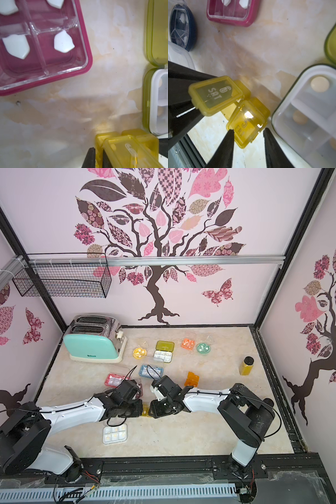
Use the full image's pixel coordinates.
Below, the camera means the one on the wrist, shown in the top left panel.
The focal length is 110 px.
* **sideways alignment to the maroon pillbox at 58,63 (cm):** left 3
